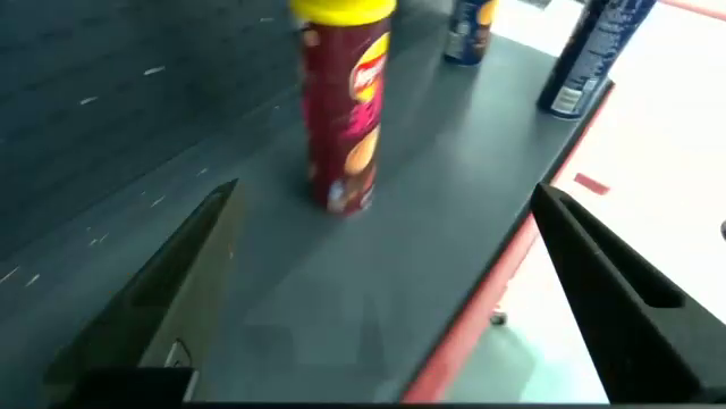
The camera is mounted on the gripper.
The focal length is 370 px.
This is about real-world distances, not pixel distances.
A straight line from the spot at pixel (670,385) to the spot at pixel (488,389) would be 128 cm long.
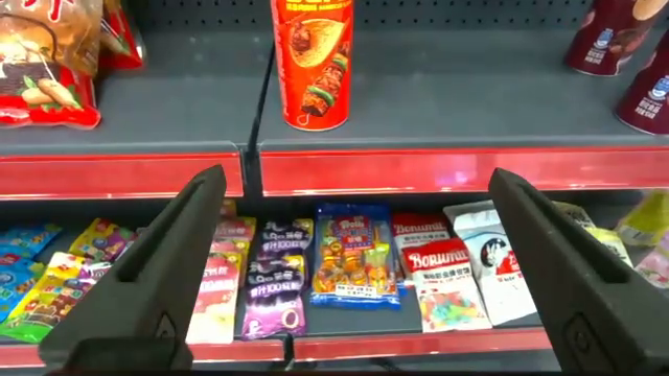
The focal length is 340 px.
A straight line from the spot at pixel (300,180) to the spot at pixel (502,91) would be 25 cm long.
